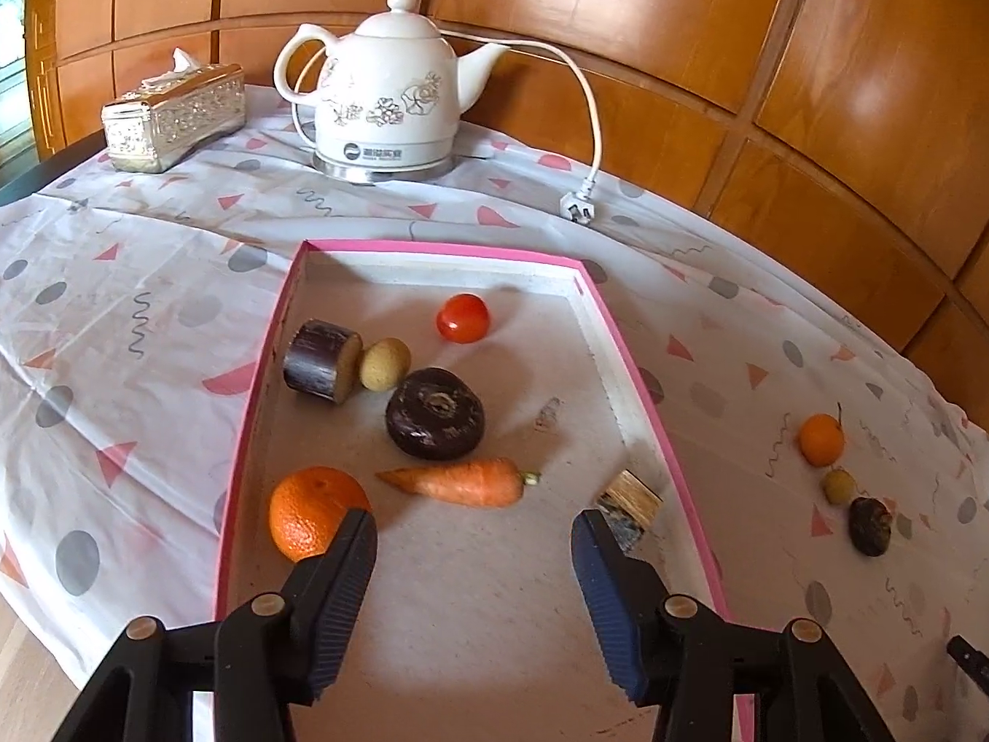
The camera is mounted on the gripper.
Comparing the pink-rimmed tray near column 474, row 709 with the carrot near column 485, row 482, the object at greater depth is the carrot.
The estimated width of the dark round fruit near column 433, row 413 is 4.3 cm.
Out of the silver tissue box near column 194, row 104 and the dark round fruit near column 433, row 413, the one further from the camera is the silver tissue box.
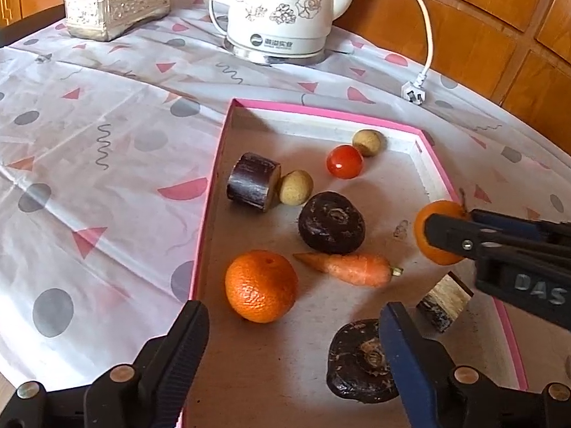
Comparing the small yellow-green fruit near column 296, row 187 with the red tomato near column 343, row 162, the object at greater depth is the red tomato.
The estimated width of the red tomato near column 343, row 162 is 2.8 cm.
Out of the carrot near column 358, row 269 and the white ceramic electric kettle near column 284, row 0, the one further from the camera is the white ceramic electric kettle.
